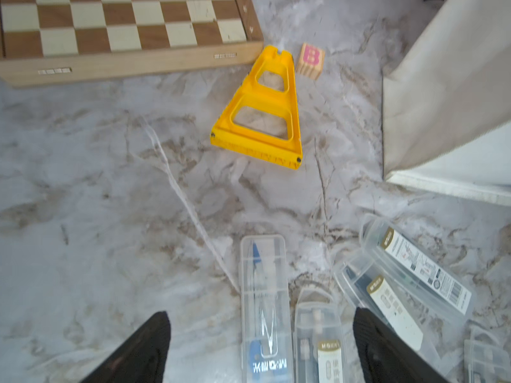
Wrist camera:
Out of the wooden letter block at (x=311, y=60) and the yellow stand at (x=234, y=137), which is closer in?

the yellow stand

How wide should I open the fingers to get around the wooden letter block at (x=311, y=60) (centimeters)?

3.0 centimeters

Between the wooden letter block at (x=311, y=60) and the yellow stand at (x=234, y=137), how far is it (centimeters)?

14.1 centimeters

